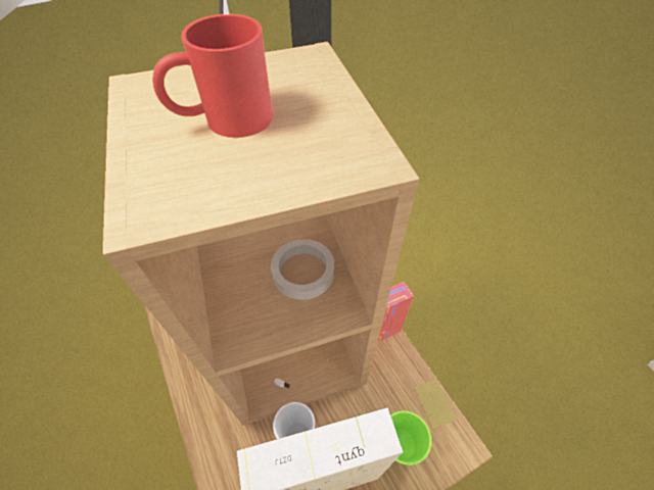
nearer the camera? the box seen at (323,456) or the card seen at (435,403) box
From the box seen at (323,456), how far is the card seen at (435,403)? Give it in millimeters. 405
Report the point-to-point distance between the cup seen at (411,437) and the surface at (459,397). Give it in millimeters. 772
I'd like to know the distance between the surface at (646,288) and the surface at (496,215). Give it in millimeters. 700
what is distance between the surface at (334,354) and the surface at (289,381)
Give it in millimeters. 111
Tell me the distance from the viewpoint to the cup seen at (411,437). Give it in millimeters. 753
